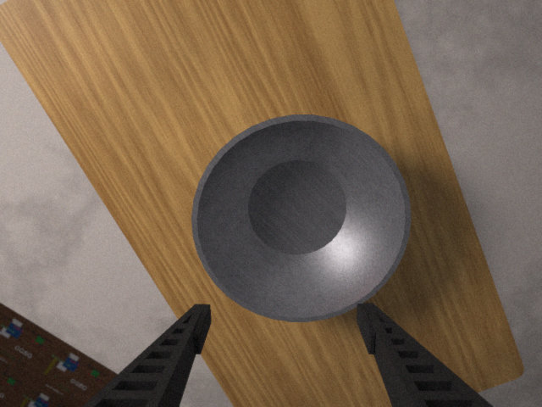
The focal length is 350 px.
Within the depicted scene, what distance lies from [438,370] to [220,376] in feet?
0.625

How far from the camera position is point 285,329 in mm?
244

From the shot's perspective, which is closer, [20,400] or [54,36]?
[54,36]

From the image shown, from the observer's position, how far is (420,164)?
211 millimetres

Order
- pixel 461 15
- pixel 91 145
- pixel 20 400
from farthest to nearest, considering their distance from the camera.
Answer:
pixel 20 400 > pixel 91 145 > pixel 461 15

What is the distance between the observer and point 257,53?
19.6 centimetres

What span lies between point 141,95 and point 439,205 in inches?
7.54

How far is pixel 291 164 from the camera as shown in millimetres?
208

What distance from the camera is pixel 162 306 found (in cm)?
24.1

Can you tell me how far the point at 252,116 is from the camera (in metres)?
0.205

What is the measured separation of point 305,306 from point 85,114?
0.566ft

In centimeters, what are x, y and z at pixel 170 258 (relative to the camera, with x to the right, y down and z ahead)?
(-6.6, 3.6, 23.1)

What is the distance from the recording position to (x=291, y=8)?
189 millimetres

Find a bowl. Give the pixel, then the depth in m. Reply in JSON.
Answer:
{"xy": [301, 218], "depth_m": 0.217}

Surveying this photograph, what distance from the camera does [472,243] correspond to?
224 mm

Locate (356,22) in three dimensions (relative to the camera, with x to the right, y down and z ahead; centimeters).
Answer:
(4.7, -9.9, 19.1)

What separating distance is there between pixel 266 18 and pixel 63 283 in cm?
21.4

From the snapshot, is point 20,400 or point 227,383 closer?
point 227,383
